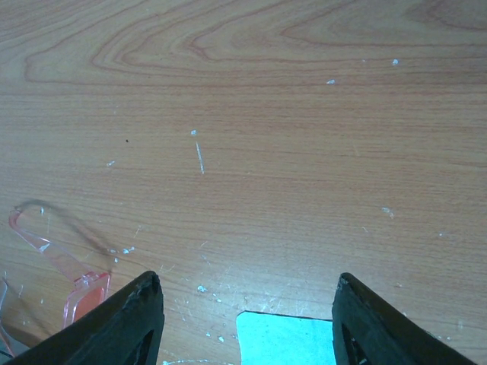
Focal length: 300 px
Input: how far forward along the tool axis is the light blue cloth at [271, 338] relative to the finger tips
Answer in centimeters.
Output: 7.2
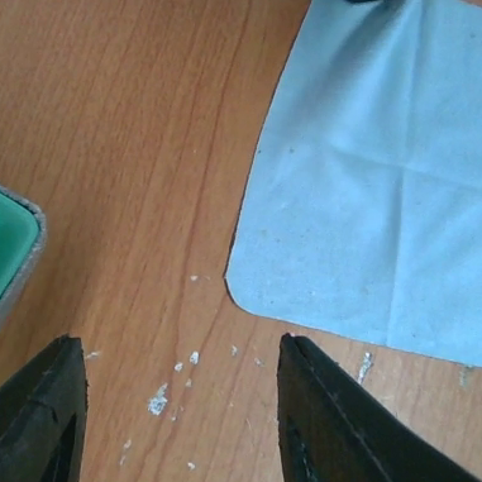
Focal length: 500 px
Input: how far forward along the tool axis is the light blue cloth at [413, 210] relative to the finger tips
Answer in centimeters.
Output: 8.3
